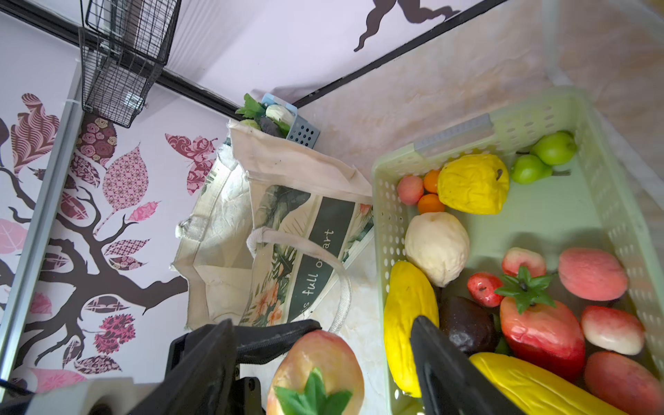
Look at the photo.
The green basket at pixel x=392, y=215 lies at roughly 33.2 centimetres from the camera.
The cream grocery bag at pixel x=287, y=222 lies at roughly 30.2 centimetres from the camera.
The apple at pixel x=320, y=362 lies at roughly 12.5 centimetres from the camera.
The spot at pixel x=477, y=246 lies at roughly 28.6 centimetres from the camera.
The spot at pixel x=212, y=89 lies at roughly 71.9 centimetres from the camera.
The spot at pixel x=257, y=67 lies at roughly 60.3 centimetres from the camera.
